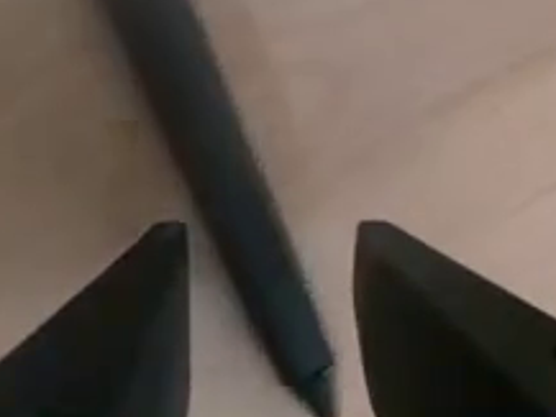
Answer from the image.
Operator: is the camera less than 20 cm away from the black pen near <157, 16>
a: No
b: Yes
Robot: b
Operator: Check whether the distance from the camera to the spot at pixel <288, 88> is below 20 cm.
a: No
b: Yes
Robot: b
Operator: How distant is the black pen near <157, 16> from the spot at pixel <342, 157>?
a: 21.5 cm
b: 6.5 cm
c: 3.6 cm
d: 11.8 cm
Robot: c
Operator: I want to know how far the spot at pixel <203, 310> is from the spot at pixel <465, 111>.
a: 8.8 cm
b: 15.6 cm
c: 2.8 cm
d: 4.9 cm
Robot: d
Operator: Which is closest to the camera between the spot at pixel <465, 111> and the spot at pixel <413, 346>?
a: the spot at pixel <465, 111>
b: the spot at pixel <413, 346>
Robot: b
Operator: Which is the more faraway one, the spot at pixel <78, 141> or the spot at pixel <342, 157>?
a: the spot at pixel <342, 157>
b: the spot at pixel <78, 141>
Robot: a
Operator: distance from camera to the spot at pixel <318, 354>?
a: 7.3 cm
b: 4.1 cm
c: 23.2 cm
d: 13.0 cm
Robot: d
